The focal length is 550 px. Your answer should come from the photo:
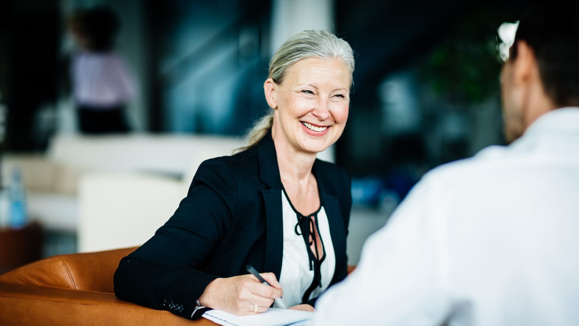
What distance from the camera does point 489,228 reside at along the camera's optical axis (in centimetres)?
80

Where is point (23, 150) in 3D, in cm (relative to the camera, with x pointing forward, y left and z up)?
(686, 329, 15)

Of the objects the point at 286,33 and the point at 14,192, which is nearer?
the point at 14,192

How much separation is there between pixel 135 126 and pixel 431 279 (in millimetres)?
7274

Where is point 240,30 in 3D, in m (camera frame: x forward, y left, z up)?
(8.00, 0.71, 1.91)

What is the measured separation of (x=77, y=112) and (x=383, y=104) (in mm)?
4355

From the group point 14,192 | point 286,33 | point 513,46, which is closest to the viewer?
point 513,46

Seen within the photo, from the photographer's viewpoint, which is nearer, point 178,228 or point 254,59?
point 178,228

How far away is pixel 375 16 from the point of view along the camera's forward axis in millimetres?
7773

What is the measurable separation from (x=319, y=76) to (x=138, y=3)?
22.6 feet

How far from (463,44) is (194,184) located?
4.33 m

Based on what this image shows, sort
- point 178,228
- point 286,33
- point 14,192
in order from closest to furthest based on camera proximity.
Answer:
point 178,228 → point 14,192 → point 286,33

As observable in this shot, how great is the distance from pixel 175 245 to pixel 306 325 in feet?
1.35

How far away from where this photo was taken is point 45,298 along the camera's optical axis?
4.14 feet

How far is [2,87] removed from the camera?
6.61 meters

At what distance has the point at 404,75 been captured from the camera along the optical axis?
8320 millimetres

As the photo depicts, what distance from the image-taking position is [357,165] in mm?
8242

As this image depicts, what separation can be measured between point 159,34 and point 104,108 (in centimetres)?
279

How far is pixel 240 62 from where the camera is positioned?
26.4 feet

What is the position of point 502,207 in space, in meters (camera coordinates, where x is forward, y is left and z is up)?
(0.80, -0.31, -0.06)

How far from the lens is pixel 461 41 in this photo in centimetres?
516

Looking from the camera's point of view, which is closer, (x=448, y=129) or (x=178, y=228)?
(x=178, y=228)

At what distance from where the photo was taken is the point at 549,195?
809mm
